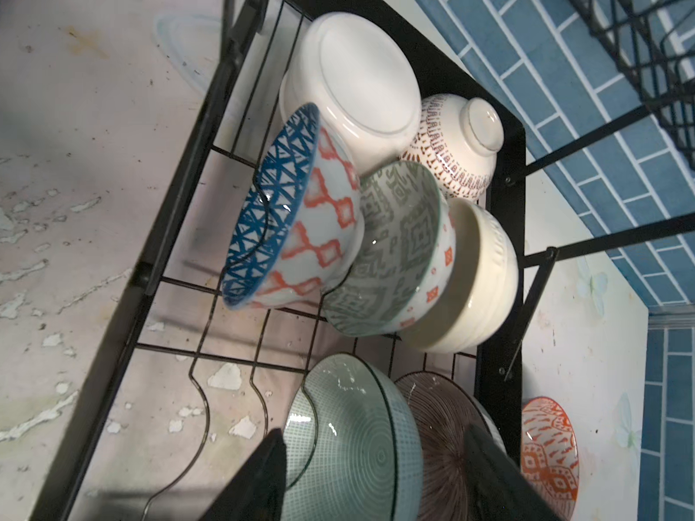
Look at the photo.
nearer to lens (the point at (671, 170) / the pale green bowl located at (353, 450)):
the pale green bowl located at (353, 450)
